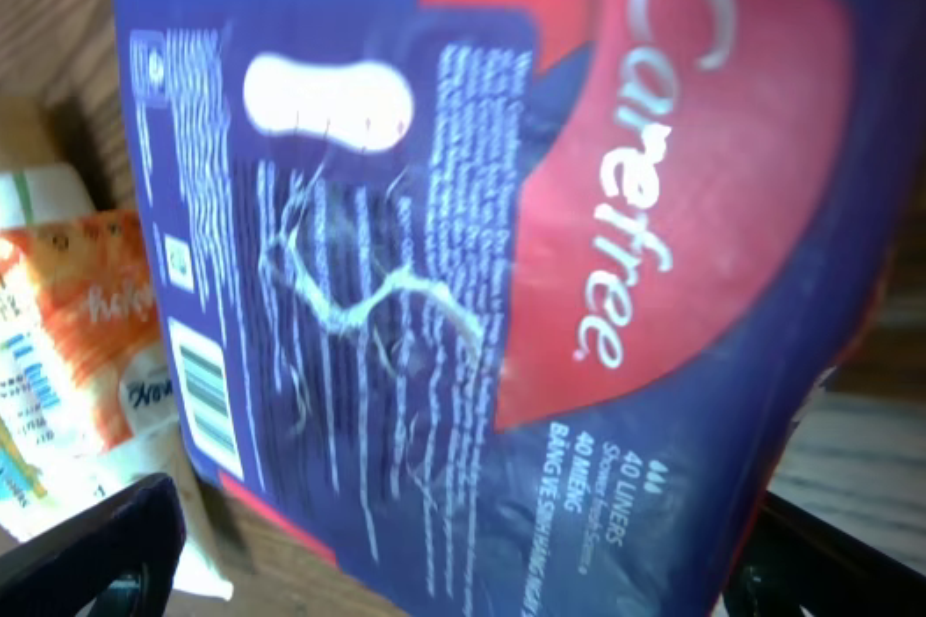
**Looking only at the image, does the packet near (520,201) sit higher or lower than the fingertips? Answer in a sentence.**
In the image, the packet near (520,201) appears higher than the fingertips.

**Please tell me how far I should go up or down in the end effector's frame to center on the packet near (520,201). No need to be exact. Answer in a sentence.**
In the gripper frame, the vertical correction needed to align with the packet near (520,201) is 0.06 metres up.

